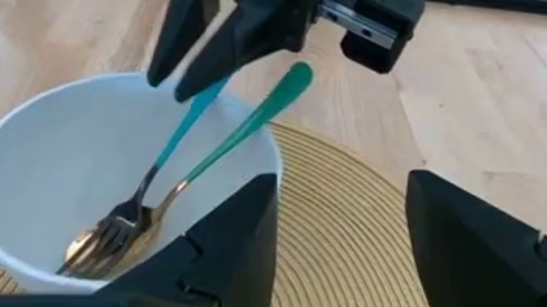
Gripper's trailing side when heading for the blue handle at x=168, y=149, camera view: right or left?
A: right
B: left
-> A
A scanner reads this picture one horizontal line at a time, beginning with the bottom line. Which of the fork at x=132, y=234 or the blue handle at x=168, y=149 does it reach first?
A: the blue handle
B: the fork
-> B
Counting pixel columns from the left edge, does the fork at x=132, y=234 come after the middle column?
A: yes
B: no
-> B
